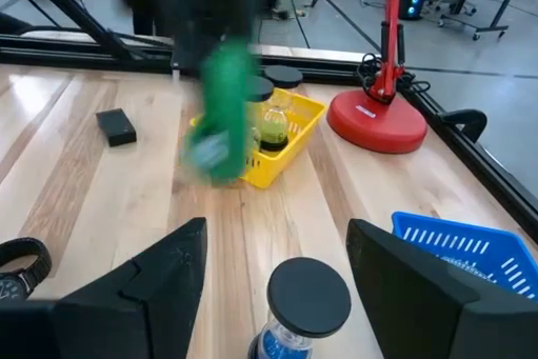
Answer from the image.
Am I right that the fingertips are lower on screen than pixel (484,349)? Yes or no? no
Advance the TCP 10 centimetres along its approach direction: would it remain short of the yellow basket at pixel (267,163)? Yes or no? yes
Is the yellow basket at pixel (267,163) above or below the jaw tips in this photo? above
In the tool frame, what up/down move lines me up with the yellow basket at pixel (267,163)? 6.0 centimetres down
